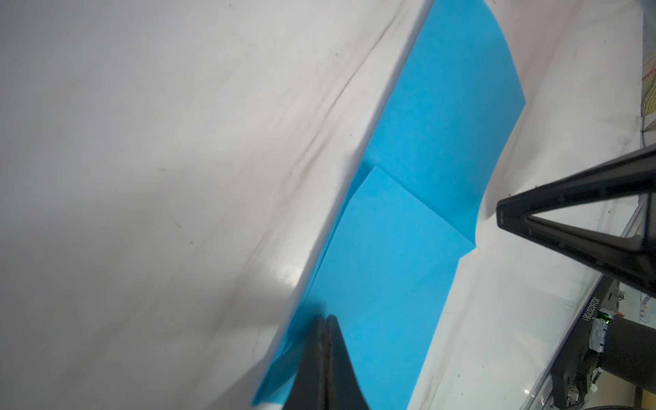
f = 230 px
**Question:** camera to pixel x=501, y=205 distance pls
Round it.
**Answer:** 0.15 metres.

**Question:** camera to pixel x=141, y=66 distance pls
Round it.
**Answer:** 0.06 metres.

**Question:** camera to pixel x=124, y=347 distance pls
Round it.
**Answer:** 0.07 metres.

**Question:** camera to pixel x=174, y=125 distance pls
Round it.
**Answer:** 0.07 metres.

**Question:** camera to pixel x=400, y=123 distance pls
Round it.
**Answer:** 0.11 metres.

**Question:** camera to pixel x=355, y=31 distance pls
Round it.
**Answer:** 0.09 metres.

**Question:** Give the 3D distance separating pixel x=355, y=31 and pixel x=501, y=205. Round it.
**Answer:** 0.13 metres.

